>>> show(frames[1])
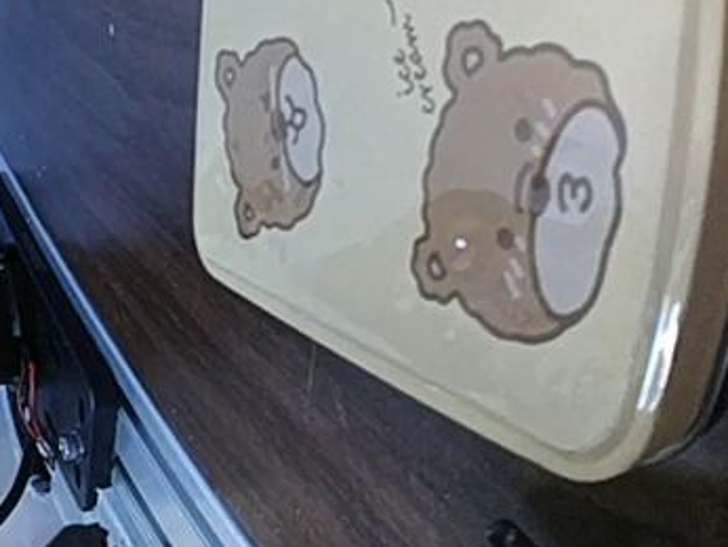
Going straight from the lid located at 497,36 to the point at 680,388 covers 51 mm.
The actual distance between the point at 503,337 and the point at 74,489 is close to 231 mm.
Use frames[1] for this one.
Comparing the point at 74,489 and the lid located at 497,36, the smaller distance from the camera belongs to the lid located at 497,36.
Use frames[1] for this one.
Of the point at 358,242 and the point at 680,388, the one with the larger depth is the point at 358,242.
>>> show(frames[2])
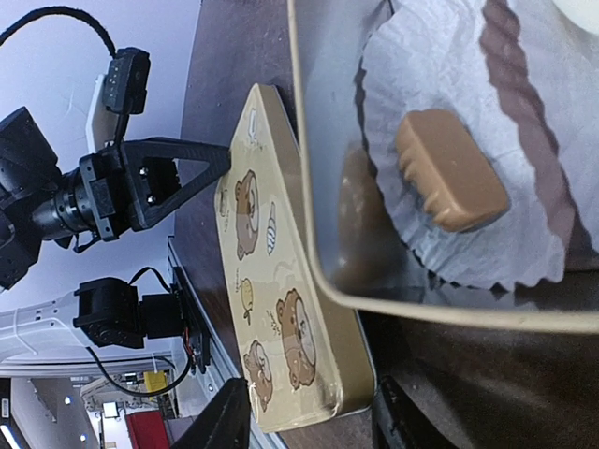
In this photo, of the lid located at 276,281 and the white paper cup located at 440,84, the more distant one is the lid.
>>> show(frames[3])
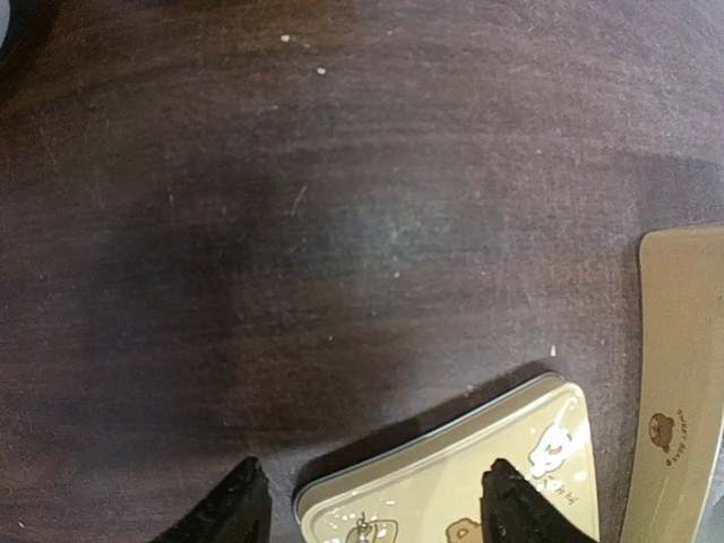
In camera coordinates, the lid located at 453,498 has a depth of 118 mm.
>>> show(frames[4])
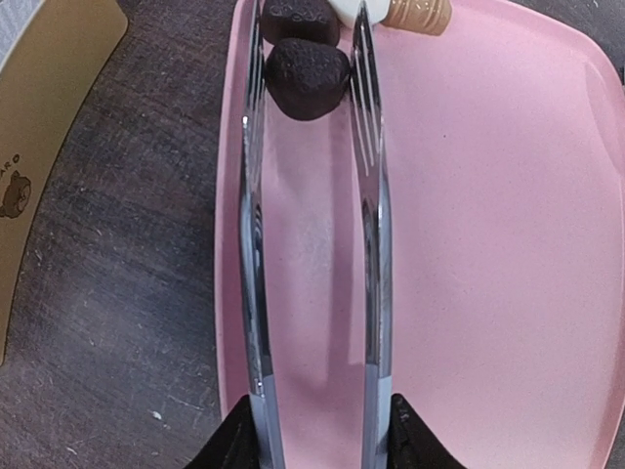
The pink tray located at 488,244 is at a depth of 126 mm.
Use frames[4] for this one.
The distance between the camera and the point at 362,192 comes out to 119 mm.
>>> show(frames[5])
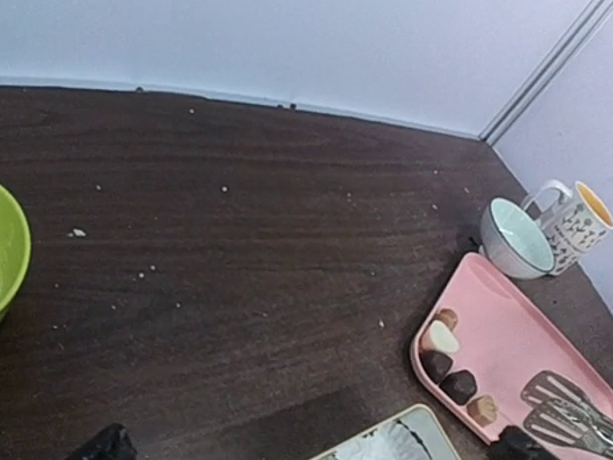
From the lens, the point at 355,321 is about 362 mm away.
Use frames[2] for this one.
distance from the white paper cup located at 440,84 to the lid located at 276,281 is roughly 105 mm
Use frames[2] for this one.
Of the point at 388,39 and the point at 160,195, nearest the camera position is the point at 388,39.
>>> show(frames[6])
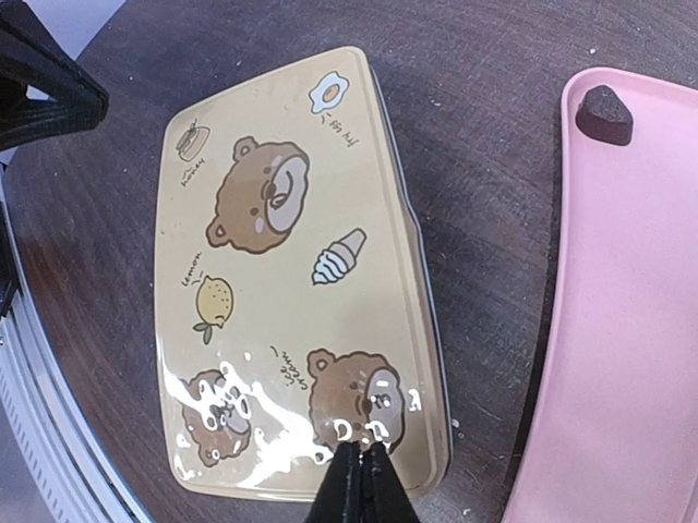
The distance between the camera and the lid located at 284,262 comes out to 137 mm.
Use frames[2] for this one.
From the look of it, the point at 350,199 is 75 mm from the camera.
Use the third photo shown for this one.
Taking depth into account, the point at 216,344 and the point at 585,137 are 163 mm apart.
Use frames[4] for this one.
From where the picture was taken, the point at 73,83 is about 101 mm away.
